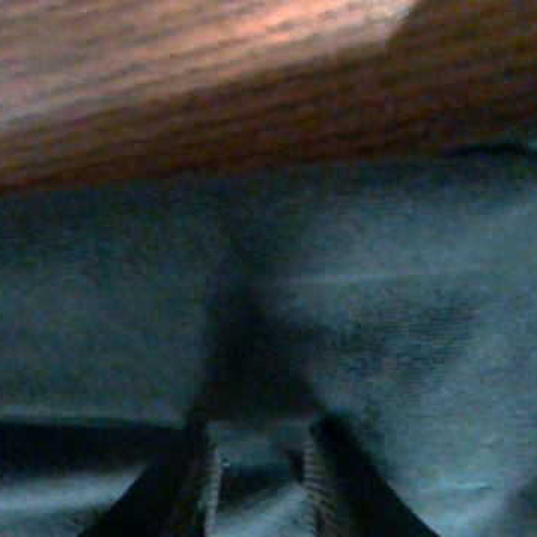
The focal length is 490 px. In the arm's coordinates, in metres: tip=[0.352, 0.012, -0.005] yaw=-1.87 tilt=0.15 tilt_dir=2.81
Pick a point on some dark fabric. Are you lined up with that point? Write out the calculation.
Dark fabric: pixel (476, 299)
Spot straight below the gripper: (260, 437)
Offset right in the image ≈ 0.036 m
Offset up in the image ≈ 0.032 m
Image right, in the arm's axes = (cos(yaw), sin(yaw)) = (cos(-1.87), sin(-1.87)) = (-0.295, -0.956)
Image up, in the arm's axes = (-sin(yaw), cos(yaw)) = (0.956, -0.295)
Move = offset right × image right + offset up × image up = 0.036 × (-0.295, -0.956) + 0.032 × (0.956, -0.295) = (0.020, -0.044) m
Goal = tip + move = (0.352, 0.012) + (0.020, -0.044) = (0.372, -0.032) m
Length of the move = √(0.020² + (-0.044)²) = 0.048 m
Lined up (within 0.02 m)? 0.048 ≥ 0.02, so no
